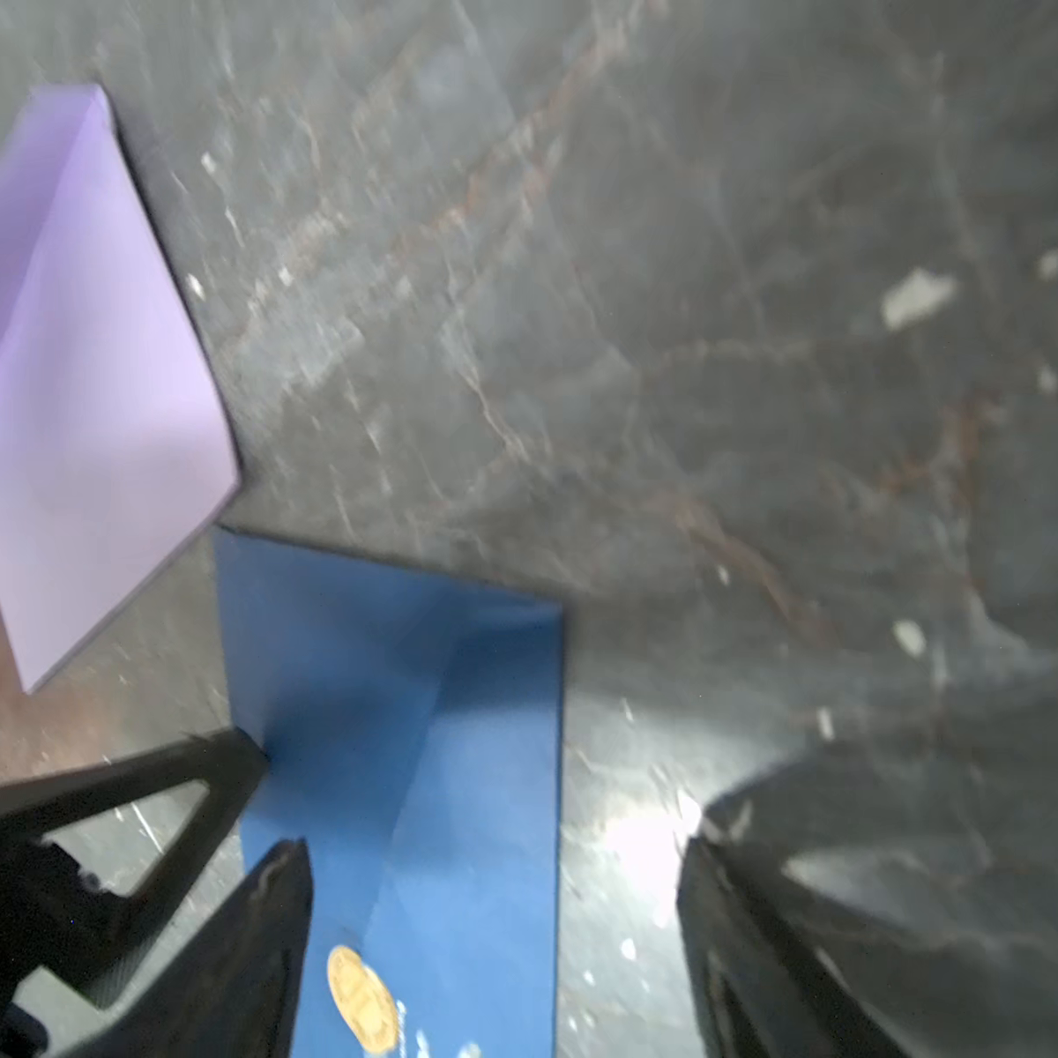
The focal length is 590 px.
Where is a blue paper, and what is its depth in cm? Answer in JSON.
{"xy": [396, 674], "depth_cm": 13.0}
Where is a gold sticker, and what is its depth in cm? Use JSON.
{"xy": [361, 994], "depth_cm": 15.7}
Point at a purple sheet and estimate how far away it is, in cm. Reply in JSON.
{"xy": [43, 387], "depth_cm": 21.2}
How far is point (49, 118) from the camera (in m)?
0.157
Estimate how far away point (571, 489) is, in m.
0.098
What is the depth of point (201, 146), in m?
0.140
